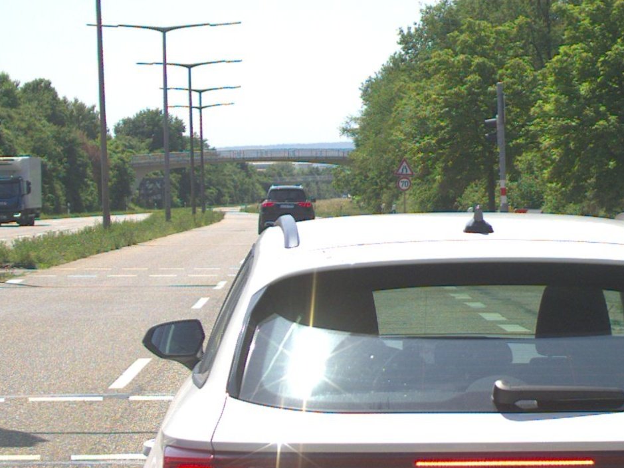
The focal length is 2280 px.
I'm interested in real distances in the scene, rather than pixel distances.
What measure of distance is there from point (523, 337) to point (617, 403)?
41cm

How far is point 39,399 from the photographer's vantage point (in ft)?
54.6

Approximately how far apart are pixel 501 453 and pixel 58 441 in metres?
9.32

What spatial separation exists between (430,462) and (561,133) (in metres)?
68.3

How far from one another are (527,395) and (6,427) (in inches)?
395

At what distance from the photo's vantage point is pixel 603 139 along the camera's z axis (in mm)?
65064

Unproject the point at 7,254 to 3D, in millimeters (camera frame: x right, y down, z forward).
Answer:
(-6073, 395, 45533)

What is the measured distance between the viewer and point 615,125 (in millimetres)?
63073

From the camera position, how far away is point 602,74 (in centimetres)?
6474

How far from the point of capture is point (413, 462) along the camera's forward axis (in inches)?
189

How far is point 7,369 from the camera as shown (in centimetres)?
1920

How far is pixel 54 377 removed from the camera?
728 inches

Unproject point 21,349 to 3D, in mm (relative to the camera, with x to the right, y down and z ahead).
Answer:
(-2756, 1089, 21680)

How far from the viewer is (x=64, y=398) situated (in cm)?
1679

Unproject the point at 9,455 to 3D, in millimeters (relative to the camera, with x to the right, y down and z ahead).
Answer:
(-1741, 1267, 13148)

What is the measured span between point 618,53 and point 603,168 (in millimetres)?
3751

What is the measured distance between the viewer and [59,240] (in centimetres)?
5101
